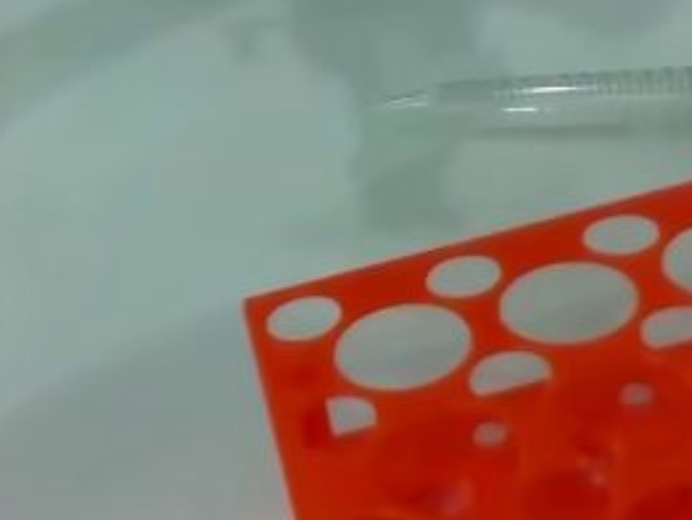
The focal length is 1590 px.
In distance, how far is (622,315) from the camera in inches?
13.80

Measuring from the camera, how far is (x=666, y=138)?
19.59 inches

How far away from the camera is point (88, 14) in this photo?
0.630m

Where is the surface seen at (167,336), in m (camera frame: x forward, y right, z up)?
(0.456, -0.051, -0.022)

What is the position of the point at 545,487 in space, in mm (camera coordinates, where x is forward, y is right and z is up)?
(308, 38, -43)

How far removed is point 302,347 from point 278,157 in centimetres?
19.6

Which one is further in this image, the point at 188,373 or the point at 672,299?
the point at 188,373

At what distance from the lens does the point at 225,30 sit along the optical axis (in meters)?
0.602

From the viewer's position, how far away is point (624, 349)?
324 millimetres

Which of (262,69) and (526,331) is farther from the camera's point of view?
(262,69)

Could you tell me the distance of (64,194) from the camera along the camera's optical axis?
525mm

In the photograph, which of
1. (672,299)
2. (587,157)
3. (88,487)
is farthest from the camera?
(587,157)

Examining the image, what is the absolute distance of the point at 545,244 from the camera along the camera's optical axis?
0.350m

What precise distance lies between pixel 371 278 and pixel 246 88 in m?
0.226

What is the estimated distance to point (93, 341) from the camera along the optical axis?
45.8 cm

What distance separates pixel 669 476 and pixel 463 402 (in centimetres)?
4.3

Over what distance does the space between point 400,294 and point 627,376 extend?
0.052 m

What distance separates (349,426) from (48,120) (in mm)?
271

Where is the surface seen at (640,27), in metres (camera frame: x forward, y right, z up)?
(0.555, 0.103, 0.081)

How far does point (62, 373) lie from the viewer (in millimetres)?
450

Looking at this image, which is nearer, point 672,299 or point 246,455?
point 672,299

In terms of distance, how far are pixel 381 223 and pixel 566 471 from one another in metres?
0.185

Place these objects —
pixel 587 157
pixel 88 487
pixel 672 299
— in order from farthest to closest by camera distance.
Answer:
pixel 587 157
pixel 88 487
pixel 672 299
